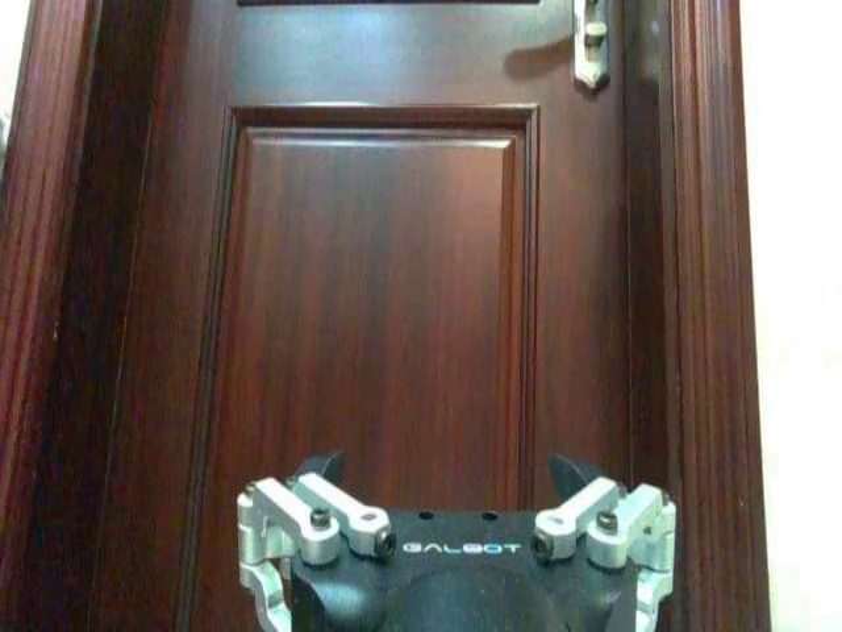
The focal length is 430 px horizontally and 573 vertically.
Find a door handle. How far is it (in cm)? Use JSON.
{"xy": [592, 75], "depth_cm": 56.8}
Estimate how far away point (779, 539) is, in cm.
39.4
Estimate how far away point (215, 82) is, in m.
0.62
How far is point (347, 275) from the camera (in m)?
0.57
